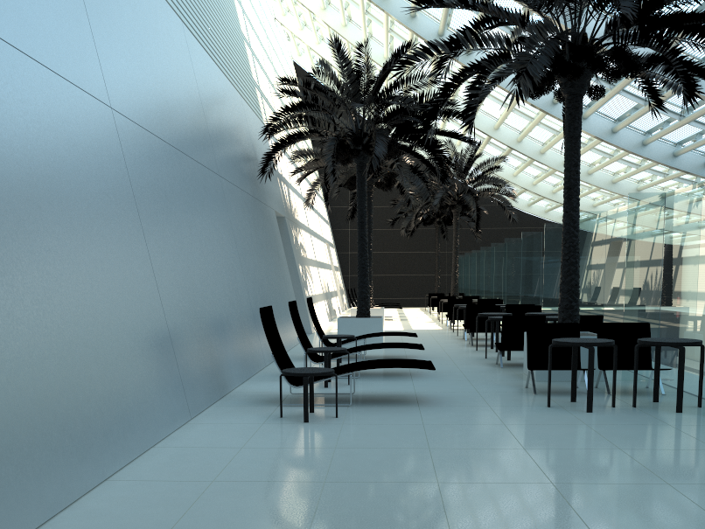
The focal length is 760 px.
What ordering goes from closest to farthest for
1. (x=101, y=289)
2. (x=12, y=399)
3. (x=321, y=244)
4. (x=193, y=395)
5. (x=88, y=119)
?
(x=12, y=399)
(x=101, y=289)
(x=88, y=119)
(x=193, y=395)
(x=321, y=244)

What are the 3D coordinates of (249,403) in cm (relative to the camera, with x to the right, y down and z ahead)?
(-123, 166, 902)

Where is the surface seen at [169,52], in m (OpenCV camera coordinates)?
(-2.64, -3.01, 11.55)

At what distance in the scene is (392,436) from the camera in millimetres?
6996

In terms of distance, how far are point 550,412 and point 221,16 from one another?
1326cm

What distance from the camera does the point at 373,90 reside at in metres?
16.8

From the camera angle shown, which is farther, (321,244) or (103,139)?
(321,244)

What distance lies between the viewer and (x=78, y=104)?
23.3 ft

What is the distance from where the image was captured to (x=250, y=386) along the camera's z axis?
34.4ft

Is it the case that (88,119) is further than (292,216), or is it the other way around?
(292,216)

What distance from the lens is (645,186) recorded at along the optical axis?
28.0 meters

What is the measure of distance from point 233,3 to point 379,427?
16470 millimetres

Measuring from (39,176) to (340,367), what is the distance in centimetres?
464

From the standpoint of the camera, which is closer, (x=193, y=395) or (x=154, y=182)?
(x=193, y=395)

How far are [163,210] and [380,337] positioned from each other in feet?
27.8

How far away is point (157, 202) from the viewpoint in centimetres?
883

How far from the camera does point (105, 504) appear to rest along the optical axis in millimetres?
4838

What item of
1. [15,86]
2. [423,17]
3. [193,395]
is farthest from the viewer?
[423,17]

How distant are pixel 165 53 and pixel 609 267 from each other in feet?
26.2

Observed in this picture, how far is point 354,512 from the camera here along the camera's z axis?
4.64m

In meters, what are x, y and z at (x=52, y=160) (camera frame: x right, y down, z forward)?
(-2.34, -0.80, 6.16)

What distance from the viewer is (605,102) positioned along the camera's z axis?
68.7 feet

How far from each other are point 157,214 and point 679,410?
6159 mm
